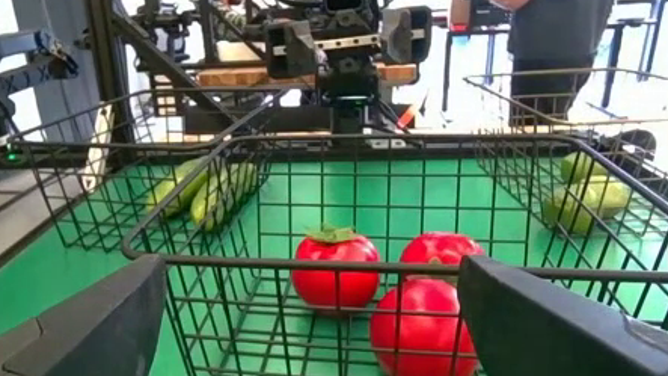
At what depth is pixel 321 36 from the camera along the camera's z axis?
580mm

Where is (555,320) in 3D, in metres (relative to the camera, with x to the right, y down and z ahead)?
(0.035, 0.021, 0.081)

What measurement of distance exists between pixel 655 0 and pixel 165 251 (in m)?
4.53

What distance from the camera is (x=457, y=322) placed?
0.29m

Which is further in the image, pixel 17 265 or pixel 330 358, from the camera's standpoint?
pixel 17 265

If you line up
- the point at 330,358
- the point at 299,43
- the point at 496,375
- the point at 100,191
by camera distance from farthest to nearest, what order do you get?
1. the point at 100,191
2. the point at 299,43
3. the point at 330,358
4. the point at 496,375

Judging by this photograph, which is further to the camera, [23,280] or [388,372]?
[23,280]

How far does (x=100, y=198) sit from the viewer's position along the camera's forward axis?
25.11 inches

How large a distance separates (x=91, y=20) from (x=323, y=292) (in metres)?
0.58

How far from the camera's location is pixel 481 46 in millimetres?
3916

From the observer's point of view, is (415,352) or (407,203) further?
(407,203)

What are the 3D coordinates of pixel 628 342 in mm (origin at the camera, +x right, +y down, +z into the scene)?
(41, 22, 72)

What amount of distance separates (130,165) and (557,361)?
736mm

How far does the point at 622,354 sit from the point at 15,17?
2.97 metres

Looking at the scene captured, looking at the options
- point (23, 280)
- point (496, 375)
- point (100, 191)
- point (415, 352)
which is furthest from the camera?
point (100, 191)

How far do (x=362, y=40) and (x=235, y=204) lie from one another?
244 mm

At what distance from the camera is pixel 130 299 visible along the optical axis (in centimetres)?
7.8

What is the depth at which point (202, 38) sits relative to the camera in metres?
2.13

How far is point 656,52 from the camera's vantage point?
4.08 m

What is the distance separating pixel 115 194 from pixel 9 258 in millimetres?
192

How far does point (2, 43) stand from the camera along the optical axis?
66.5cm

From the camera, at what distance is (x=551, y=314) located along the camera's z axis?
8.2 centimetres

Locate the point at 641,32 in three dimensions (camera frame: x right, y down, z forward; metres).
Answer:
(2.357, -1.197, 4.059)
